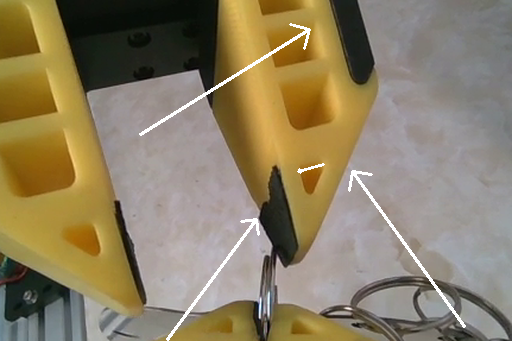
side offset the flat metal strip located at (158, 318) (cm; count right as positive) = -8.5
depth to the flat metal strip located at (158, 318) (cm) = 38.1
